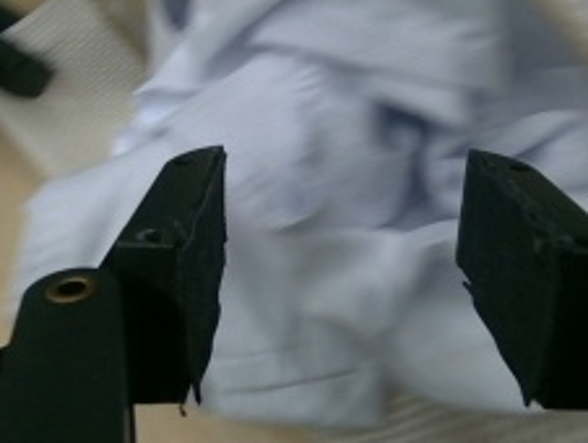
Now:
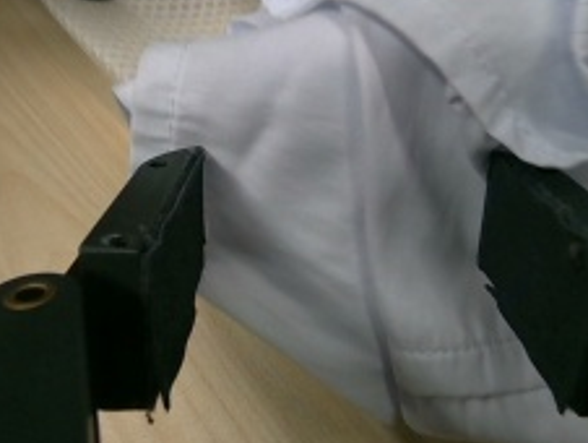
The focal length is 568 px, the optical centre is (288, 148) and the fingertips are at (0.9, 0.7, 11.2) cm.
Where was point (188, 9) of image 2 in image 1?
[96, 107]
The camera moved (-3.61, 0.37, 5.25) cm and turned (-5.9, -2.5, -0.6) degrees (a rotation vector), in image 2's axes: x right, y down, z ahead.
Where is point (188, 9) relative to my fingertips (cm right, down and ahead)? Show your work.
Match in image 1: (96, 107)
Lens distortion: small
With the camera's turn undone = (96, 107) rotated by (5.9, 2.5, 0.6) degrees = (122, 47)
Disparity in x = 122 - 188 = -66 px
Pixels from centre = 122 - 288 = -166 px
Depth = (focal length * move right - pixels from centre * move ahead) / disparity = (568 * (-3.61) - (-166) * 5.25) / (-66) = (-2050.48 - (-871.5)) / (-66) = -1178.98 / (-66) = 17.9 cm
Right of the camera = (x - centre x) * depth / focal length = (188 - 288) * 17.9 / 568 = -3.2 cm
Down from the camera = (y - centre y) * depth / focal length = (9 - 148) * 17.9 / 568 = -4.4 cm
From the fingertips = (right, down, depth) - fingertips = (-3.2, -4.4, 17.9) - (0.9, 0.7, 11.2) = (-4.1, -5.1, 6.7) cm
Between the fingers? no
